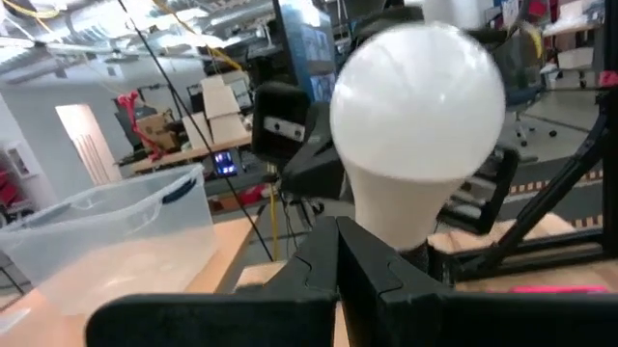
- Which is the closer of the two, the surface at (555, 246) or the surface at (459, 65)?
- the surface at (459, 65)
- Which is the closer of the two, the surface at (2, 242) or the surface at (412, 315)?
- the surface at (412, 315)
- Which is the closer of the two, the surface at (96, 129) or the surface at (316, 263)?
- the surface at (316, 263)
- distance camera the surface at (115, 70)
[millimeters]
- around 4903 millimetres
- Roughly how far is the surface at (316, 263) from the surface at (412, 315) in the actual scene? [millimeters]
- around 26 millimetres
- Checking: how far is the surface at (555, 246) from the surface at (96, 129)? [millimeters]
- around 5775 millimetres
